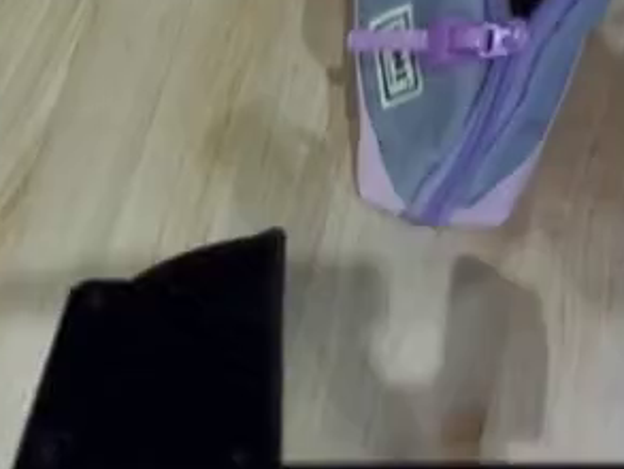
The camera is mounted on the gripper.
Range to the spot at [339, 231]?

The distance from the camera to the spot at [339, 231] is 0.359 meters.

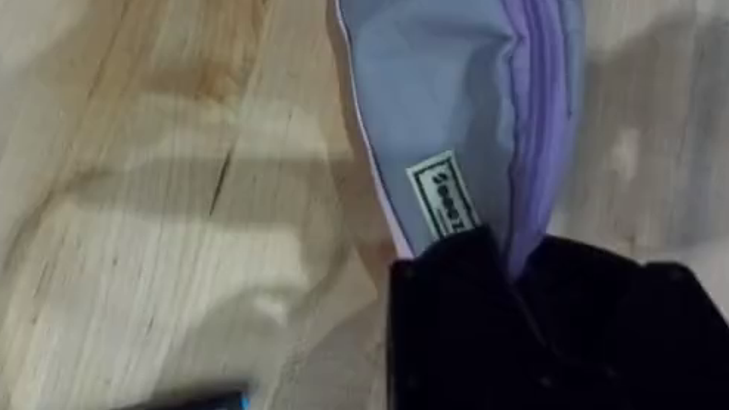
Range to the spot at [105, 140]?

The distance from the camera to the spot at [105, 140] is 0.245 meters.

